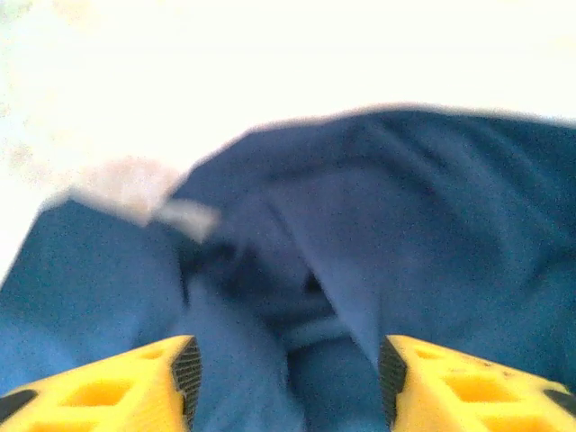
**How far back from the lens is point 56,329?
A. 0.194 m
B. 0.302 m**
A.

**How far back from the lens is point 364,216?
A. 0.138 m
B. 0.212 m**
B.

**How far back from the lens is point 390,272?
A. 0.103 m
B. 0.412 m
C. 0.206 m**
C.

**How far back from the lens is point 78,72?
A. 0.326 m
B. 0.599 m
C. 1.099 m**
A.

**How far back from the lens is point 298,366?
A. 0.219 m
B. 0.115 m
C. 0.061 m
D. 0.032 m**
A.

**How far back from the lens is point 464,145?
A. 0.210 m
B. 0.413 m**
A.

